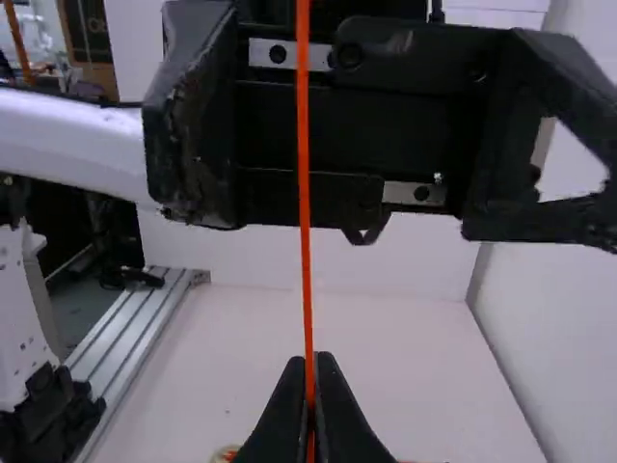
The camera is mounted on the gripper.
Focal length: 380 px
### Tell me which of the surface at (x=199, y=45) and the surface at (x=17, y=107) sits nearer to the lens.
surface at (x=199, y=45)

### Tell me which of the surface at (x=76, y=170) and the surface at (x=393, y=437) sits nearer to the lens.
surface at (x=76, y=170)

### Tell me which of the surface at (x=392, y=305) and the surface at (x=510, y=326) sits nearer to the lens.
surface at (x=510, y=326)

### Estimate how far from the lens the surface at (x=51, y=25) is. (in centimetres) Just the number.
380.0

